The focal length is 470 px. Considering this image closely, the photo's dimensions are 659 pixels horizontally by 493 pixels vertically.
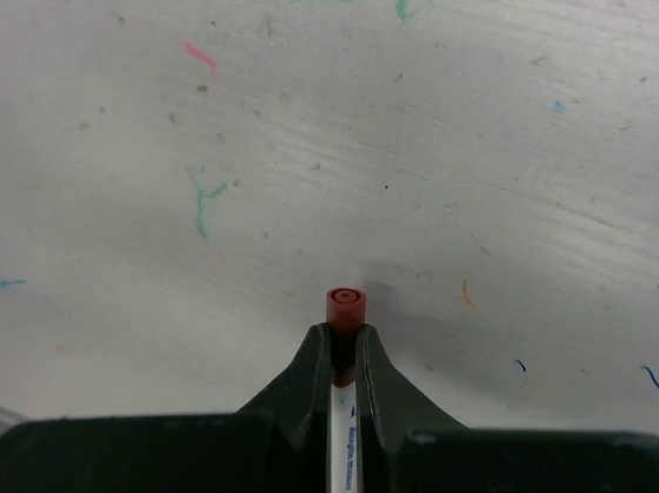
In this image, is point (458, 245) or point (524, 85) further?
point (458, 245)

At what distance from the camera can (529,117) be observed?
128mm

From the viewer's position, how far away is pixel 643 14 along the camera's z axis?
4.42 inches

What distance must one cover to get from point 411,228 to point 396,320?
0.114 feet

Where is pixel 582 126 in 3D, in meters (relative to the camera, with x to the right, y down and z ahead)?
(0.070, -0.033, 0.125)

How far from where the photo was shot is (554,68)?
0.122 metres

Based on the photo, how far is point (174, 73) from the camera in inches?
5.99

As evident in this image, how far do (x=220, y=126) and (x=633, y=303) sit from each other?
142mm

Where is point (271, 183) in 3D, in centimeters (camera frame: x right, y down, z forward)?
(-1.9, -2.1, 15.6)

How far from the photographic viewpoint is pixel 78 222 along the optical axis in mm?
185

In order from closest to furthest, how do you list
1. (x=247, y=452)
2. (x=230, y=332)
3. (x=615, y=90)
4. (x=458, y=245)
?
(x=247, y=452)
(x=615, y=90)
(x=458, y=245)
(x=230, y=332)

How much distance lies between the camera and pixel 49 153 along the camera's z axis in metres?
0.177

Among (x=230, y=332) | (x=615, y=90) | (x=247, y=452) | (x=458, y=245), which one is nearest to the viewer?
(x=247, y=452)

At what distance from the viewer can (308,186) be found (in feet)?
0.503

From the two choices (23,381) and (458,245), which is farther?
(23,381)

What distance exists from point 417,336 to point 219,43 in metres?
0.116

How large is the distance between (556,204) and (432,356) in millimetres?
67

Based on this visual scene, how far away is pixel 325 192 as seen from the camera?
152mm

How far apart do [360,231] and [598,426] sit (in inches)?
4.22

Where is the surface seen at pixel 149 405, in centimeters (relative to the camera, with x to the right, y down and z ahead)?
(-8.2, 7.2, 21.2)

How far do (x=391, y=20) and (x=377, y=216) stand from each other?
0.057 m

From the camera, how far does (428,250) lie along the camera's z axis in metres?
0.150

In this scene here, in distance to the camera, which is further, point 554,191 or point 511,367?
point 511,367
